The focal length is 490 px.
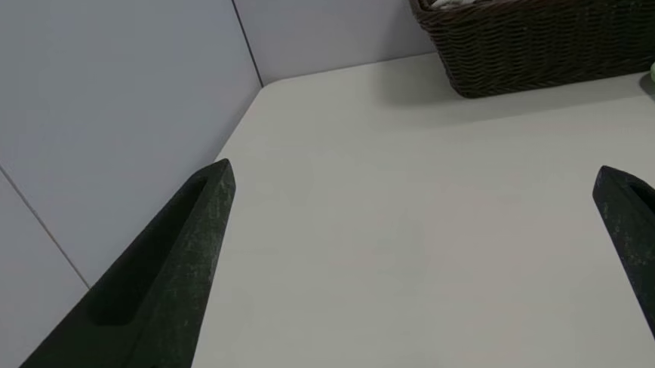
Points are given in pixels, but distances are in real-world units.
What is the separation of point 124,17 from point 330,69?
300mm

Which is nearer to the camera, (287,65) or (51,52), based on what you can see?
(51,52)

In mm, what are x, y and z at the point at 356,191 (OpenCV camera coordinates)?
(25, 7, 395)

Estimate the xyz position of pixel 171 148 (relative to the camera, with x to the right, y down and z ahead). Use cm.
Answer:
(-14.2, -3.3, 46.7)

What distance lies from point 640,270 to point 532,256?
20.0 cm

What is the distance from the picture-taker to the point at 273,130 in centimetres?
54.5

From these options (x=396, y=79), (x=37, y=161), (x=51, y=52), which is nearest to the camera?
(x=37, y=161)

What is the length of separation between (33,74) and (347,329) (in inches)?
9.94

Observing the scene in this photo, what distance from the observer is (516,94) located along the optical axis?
466mm

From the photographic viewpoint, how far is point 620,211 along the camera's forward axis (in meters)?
0.103

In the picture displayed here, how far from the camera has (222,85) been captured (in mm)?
580

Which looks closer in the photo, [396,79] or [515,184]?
[515,184]

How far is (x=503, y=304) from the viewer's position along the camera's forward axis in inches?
10.26

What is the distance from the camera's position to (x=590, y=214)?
299 millimetres

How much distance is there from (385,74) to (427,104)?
0.120 m

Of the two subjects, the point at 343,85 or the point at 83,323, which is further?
the point at 343,85

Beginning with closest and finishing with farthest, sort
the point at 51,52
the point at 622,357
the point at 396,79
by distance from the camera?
the point at 622,357 → the point at 51,52 → the point at 396,79

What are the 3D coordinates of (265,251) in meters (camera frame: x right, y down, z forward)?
(-0.044, 0.049, 0.361)

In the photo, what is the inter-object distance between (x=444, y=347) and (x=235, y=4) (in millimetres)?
530

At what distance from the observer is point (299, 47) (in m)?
0.654

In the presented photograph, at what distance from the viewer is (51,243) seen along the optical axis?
32.2 centimetres

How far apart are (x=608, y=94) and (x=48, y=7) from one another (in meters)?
0.450

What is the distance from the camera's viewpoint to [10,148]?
30.3 cm
